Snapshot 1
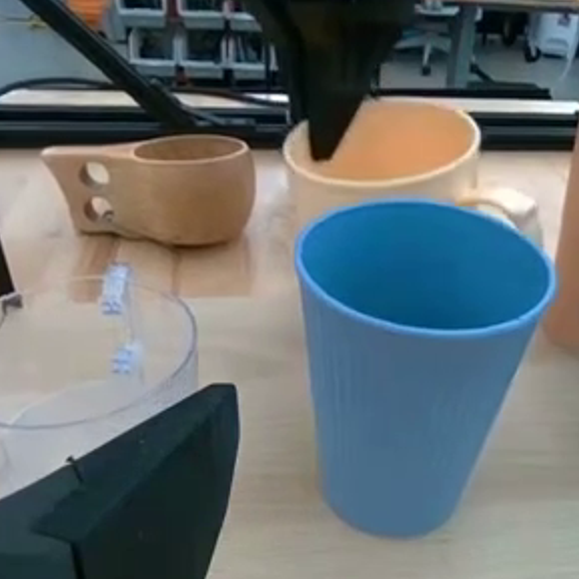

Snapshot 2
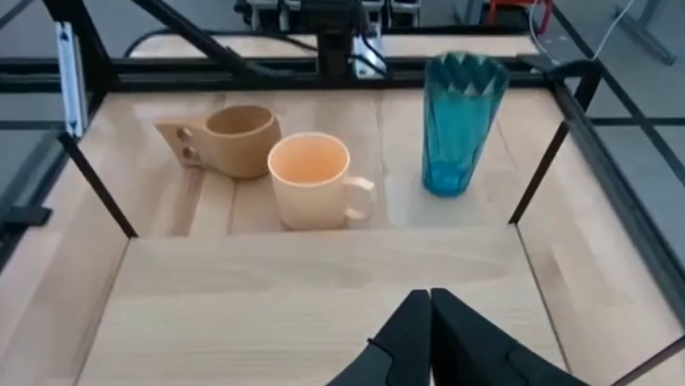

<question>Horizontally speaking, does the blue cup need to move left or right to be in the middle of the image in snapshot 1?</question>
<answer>left</answer>
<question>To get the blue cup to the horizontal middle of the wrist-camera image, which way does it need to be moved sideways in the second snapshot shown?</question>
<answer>left</answer>
